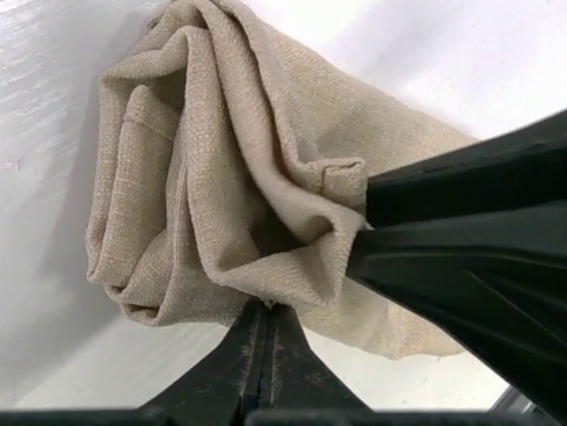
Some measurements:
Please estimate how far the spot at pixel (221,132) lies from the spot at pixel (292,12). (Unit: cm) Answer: 7.2 cm
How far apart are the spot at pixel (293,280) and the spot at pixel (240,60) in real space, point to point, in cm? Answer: 5.4 cm
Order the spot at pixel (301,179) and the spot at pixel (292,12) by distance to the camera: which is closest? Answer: the spot at pixel (301,179)
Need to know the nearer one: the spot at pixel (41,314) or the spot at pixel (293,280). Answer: the spot at pixel (293,280)
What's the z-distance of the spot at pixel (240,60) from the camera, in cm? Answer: 12.9 cm
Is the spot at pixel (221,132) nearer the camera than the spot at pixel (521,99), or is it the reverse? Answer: the spot at pixel (221,132)
